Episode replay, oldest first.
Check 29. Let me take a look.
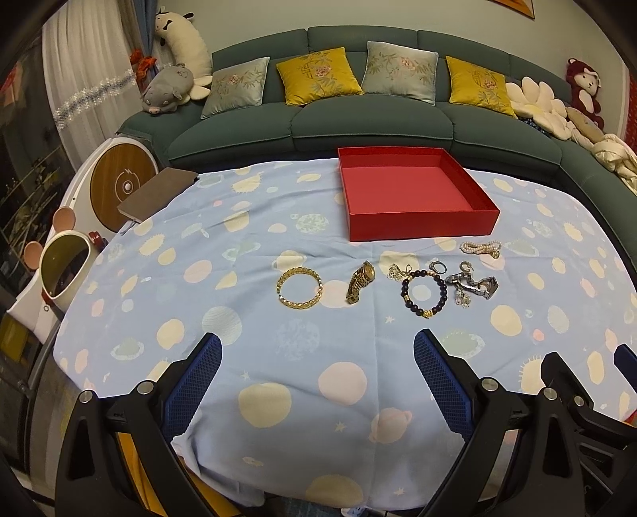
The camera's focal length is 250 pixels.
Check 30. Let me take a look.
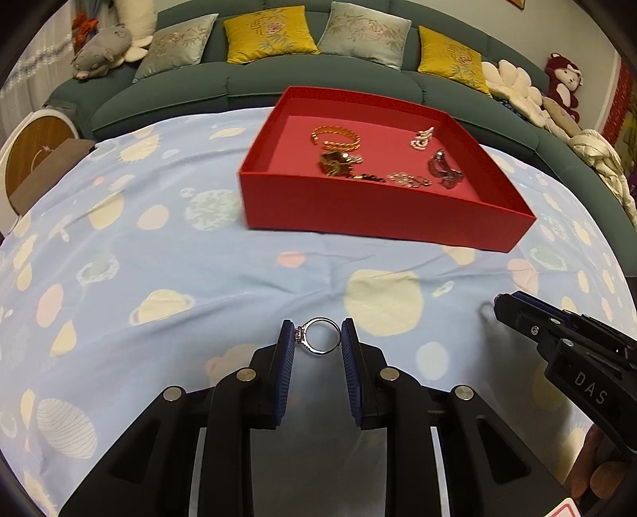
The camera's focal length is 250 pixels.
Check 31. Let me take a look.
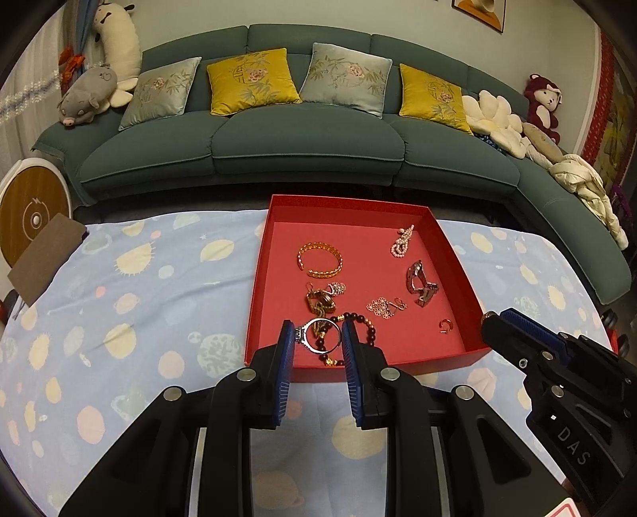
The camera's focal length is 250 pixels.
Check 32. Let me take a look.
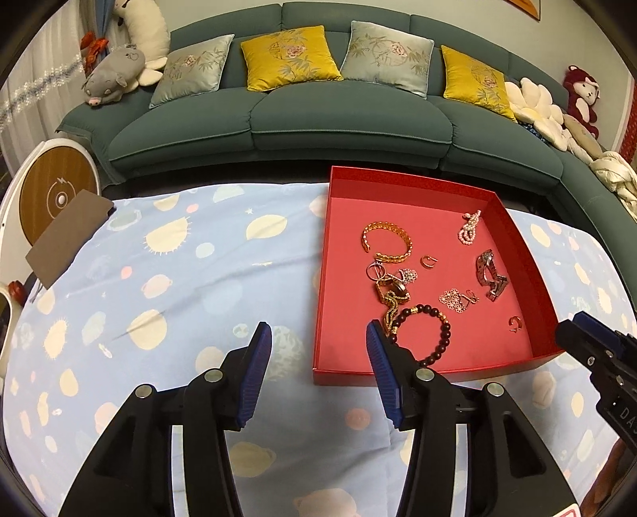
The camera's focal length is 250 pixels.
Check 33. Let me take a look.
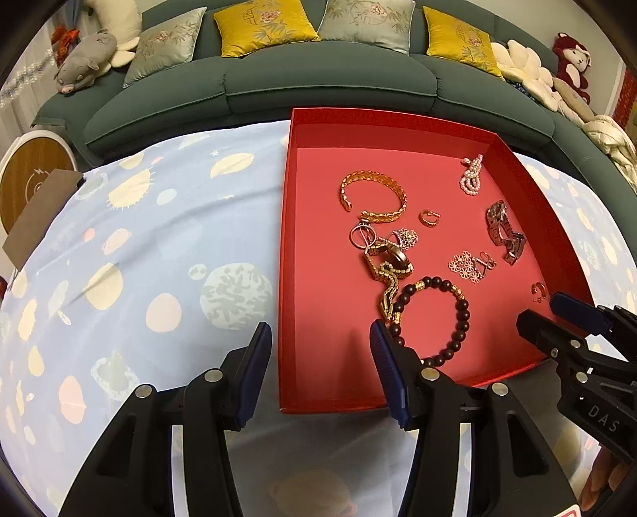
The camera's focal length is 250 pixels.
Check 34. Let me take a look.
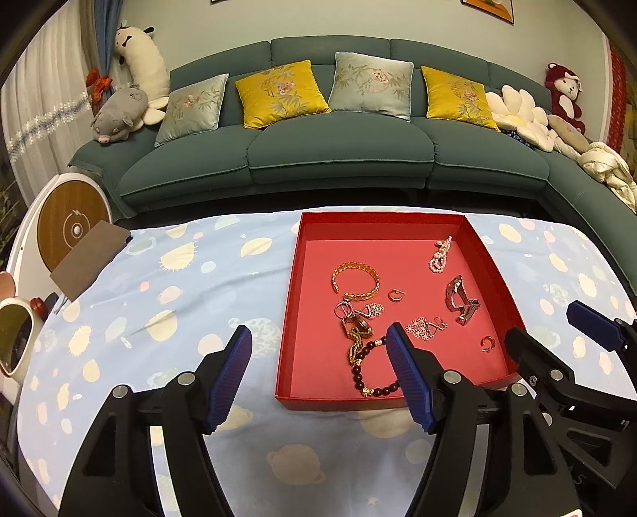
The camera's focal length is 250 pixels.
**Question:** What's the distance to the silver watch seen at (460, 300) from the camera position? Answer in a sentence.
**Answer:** The silver watch seen at (460, 300) sits 0.267 m from the camera.

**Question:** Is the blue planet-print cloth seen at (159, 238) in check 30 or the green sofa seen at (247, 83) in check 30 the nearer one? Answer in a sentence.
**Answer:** Between the blue planet-print cloth seen at (159, 238) in check 30 and the green sofa seen at (247, 83) in check 30, the one that comes first in depth is the blue planet-print cloth.

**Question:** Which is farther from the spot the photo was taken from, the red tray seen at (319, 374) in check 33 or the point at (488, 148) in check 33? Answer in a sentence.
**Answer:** Between the red tray seen at (319, 374) in check 33 and the point at (488, 148) in check 33, the one lying at greater depth is the point at (488, 148) in check 33.

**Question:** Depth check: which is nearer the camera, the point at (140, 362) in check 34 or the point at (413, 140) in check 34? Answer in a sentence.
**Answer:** Of the two, the point at (140, 362) in check 34 and the point at (413, 140) in check 34, the one nearest the camera is the point at (140, 362) in check 34.

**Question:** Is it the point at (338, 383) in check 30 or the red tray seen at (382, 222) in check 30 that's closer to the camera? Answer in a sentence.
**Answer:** In the depth comparison of the point at (338, 383) in check 30 and the red tray seen at (382, 222) in check 30, the closer one is the point at (338, 383) in check 30.

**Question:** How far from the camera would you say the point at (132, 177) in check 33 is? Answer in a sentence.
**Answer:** The distance from the camera to the point at (132, 177) in check 33 is 0.230 m.

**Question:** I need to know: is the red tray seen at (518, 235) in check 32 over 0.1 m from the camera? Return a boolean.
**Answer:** true

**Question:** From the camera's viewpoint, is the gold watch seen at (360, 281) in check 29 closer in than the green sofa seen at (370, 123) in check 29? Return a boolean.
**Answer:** true

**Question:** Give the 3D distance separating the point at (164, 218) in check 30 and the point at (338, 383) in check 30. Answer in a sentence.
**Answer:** Going straight from the point at (164, 218) in check 30 to the point at (338, 383) in check 30 covers 0.184 m.

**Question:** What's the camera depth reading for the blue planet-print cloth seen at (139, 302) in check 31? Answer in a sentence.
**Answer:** The camera sees the blue planet-print cloth seen at (139, 302) in check 31 at a depth of 0.245 m.

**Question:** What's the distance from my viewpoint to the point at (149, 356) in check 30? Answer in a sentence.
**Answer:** The point at (149, 356) in check 30 is at a depth of 0.113 m.

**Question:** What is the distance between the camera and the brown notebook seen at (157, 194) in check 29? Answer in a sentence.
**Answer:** Relative to the camera, the brown notebook seen at (157, 194) in check 29 sits at a depth of 0.512 m.

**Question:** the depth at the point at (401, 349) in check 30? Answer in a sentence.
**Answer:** The z-distance from the camera to the point at (401, 349) in check 30 is 0.133 m.

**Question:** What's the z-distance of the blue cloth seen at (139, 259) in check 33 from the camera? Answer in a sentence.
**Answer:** The blue cloth seen at (139, 259) in check 33 is at a depth of 0.171 m.

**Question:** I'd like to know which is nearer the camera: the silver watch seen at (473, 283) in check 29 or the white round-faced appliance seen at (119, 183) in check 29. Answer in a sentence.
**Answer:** Between the silver watch seen at (473, 283) in check 29 and the white round-faced appliance seen at (119, 183) in check 29, the one closer to the camera is the silver watch.

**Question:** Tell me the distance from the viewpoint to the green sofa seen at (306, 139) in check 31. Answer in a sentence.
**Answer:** The camera's distance to the green sofa seen at (306, 139) in check 31 comes out to 0.762 m.

